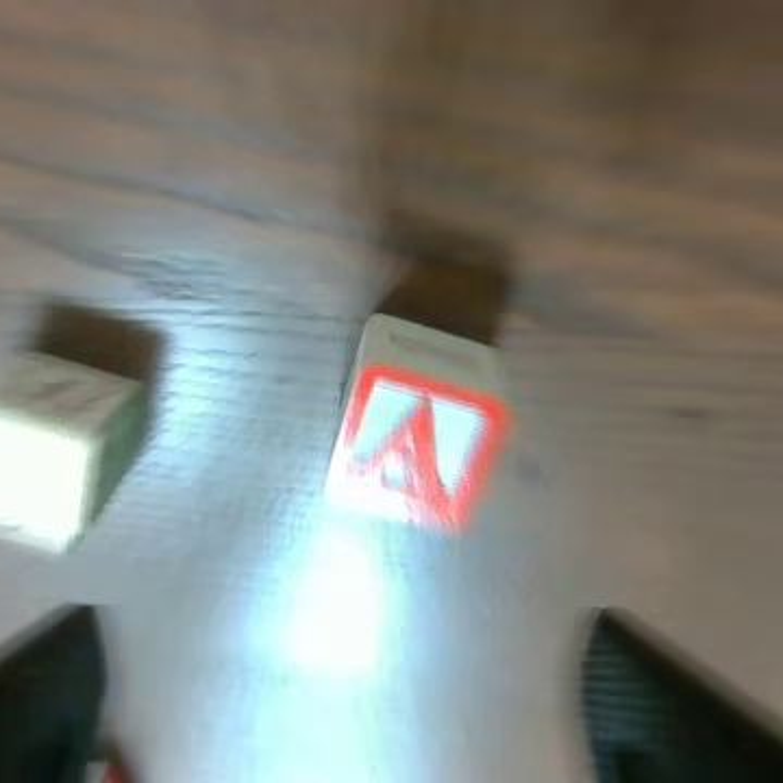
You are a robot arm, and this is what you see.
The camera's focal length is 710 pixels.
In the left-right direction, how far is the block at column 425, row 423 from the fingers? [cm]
1.8 centimetres to the right, approximately.
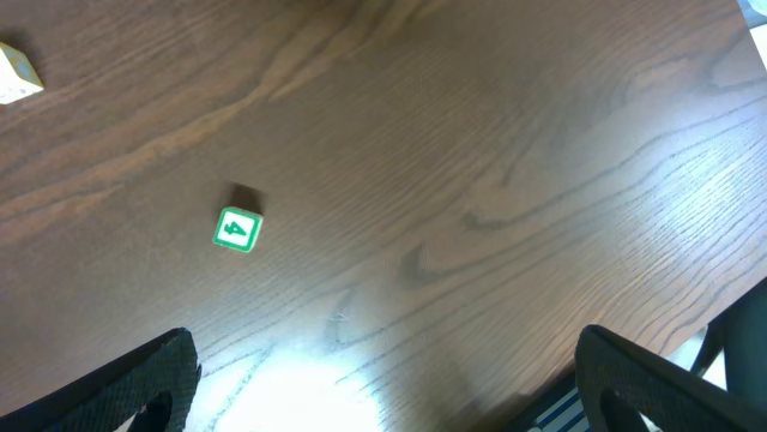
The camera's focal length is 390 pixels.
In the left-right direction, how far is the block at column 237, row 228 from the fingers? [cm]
11.4 centimetres to the left, approximately.
